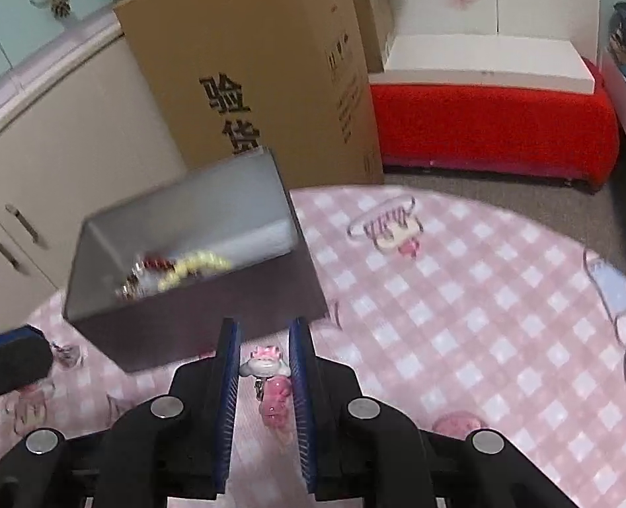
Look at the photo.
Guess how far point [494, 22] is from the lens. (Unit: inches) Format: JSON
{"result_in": 44.6}
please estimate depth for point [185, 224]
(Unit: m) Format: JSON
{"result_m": 0.290}
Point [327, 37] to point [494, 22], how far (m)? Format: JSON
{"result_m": 0.791}
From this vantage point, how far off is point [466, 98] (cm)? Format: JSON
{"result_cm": 103.7}
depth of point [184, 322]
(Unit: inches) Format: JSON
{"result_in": 8.7}
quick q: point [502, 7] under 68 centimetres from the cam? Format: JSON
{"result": false}
